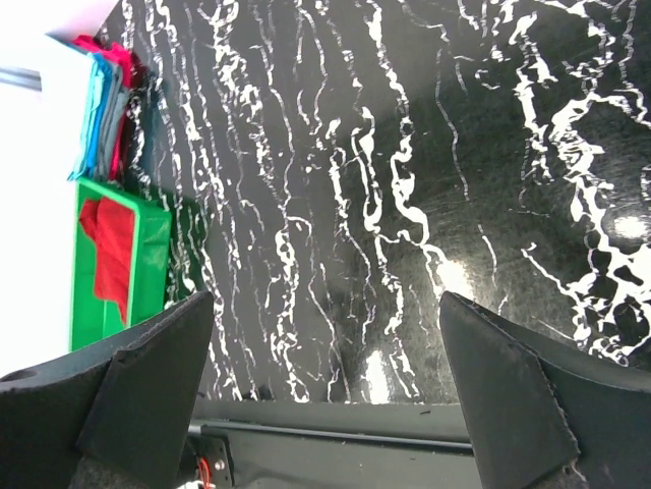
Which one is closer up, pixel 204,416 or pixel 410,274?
pixel 410,274
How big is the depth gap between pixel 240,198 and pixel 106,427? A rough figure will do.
439 millimetres
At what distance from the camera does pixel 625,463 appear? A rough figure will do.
60 millimetres
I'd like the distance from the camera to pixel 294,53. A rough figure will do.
444 millimetres
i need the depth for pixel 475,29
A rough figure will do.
319 millimetres
